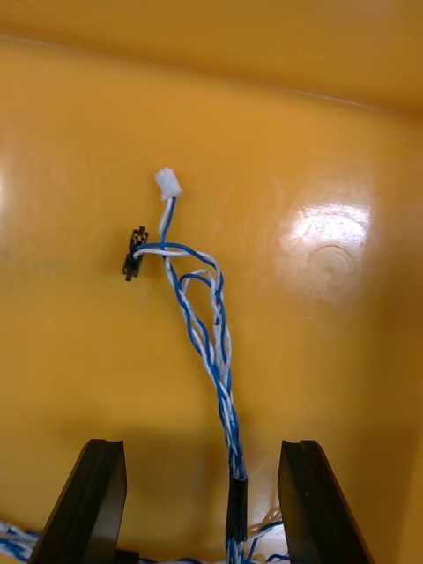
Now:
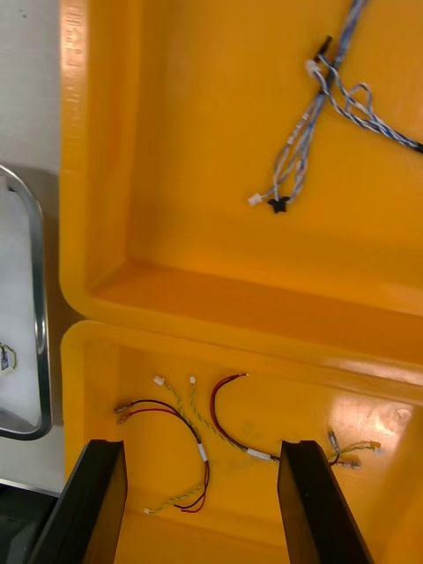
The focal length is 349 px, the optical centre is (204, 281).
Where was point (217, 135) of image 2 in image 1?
out of view
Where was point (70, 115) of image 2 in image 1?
out of view
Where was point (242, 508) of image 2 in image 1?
out of view
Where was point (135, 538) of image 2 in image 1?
out of view
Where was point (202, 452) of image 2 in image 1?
out of view
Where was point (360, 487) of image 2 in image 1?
out of view
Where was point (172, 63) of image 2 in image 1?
out of view
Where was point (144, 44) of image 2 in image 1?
out of view
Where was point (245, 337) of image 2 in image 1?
out of view
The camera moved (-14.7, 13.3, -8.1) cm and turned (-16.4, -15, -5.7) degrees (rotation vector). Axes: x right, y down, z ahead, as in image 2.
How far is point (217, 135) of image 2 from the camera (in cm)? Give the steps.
Match in image 1: out of view, so can't triangulate
Depth ≈ 23.3 cm
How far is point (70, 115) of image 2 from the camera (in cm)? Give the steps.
Match in image 1: out of view, so can't triangulate
Depth ≈ 17.8 cm
